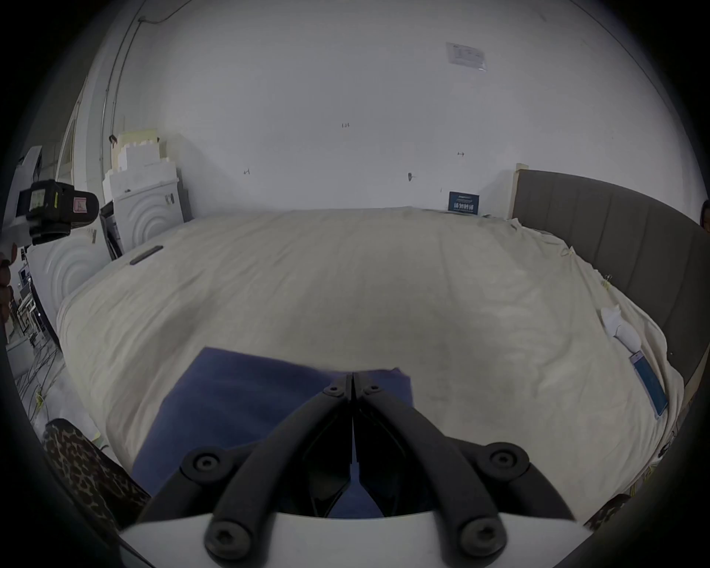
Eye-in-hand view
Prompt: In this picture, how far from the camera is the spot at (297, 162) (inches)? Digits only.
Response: 40.8

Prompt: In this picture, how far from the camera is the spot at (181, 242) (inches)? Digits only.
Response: 25.8

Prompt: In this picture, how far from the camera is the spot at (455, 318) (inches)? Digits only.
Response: 11.1

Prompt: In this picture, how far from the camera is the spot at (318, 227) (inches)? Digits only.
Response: 27.1

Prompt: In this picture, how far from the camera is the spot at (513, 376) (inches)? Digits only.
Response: 7.4

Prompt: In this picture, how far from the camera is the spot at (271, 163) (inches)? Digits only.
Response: 41.4

